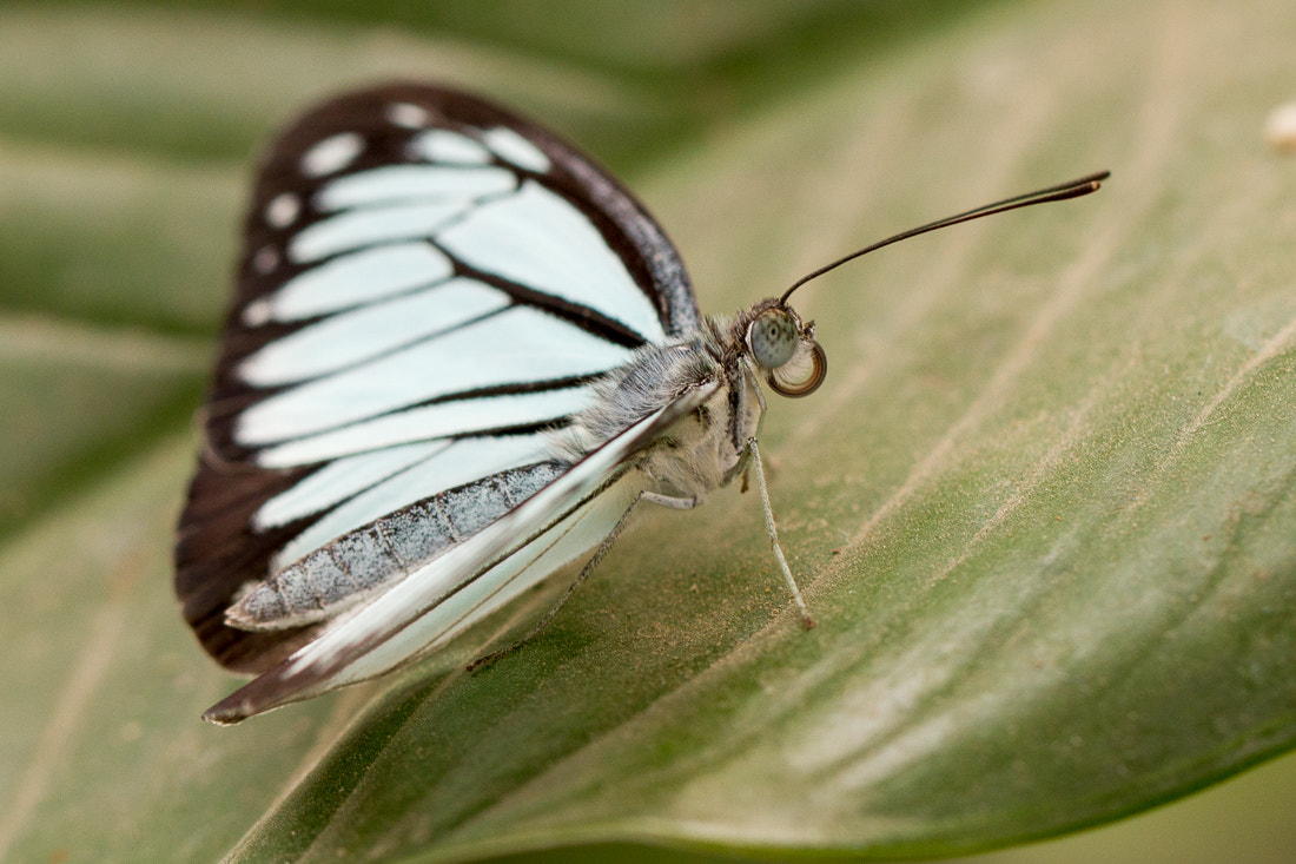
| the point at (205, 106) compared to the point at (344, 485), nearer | point at (344, 485) |
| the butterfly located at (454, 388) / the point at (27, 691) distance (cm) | 2.1 |
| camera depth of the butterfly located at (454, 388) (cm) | 5.4 |
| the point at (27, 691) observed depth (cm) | 5.8 |
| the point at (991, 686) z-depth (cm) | 3.8 |
